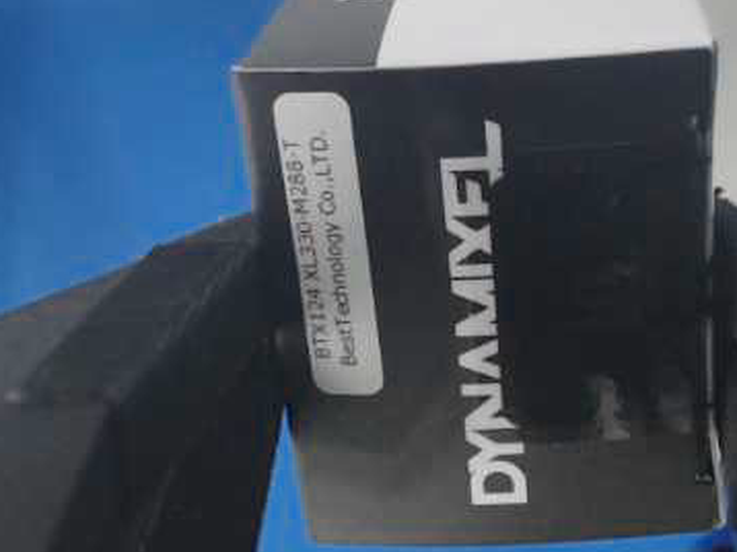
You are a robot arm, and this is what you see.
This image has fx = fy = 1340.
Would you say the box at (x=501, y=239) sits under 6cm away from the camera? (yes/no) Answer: no
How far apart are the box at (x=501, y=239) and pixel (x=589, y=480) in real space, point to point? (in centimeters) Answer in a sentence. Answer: The actual distance between the box at (x=501, y=239) and pixel (x=589, y=480) is close to 3cm.
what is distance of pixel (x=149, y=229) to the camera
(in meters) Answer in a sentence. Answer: Measured from the camera, pixel (x=149, y=229) is 0.42m away.
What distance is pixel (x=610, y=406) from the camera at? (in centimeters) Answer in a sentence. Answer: The distance from the camera to pixel (x=610, y=406) is 15cm.
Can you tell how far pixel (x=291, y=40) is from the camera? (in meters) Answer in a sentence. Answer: Pixel (x=291, y=40) sits 0.14m from the camera.
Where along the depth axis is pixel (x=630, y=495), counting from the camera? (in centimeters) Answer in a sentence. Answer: Along the camera's viewing axis, pixel (x=630, y=495) is 15cm out.
